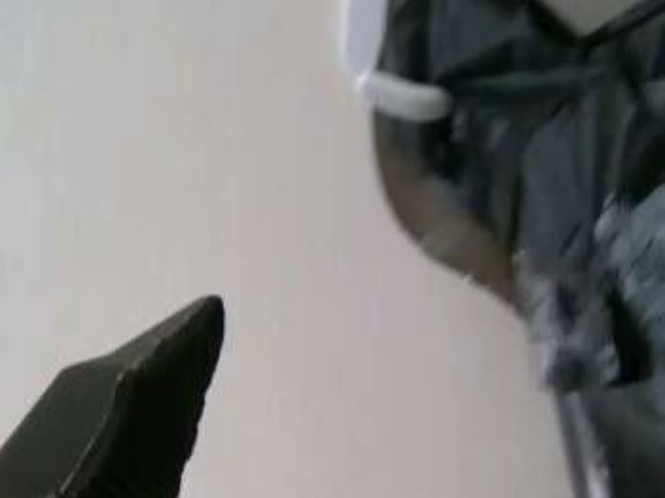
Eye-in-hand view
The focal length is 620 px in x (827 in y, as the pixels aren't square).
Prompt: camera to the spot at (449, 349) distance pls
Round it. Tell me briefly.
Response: Estimated at 25 cm.

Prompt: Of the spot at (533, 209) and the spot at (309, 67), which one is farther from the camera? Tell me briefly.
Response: Looks like the spot at (309, 67).

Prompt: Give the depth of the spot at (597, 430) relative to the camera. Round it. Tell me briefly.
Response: I'd say 15 cm.

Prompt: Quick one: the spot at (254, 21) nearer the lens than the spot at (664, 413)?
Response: No.

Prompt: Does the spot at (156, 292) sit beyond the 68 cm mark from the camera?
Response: No.

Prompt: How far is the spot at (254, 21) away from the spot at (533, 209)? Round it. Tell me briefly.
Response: Somewhere around 13 cm.

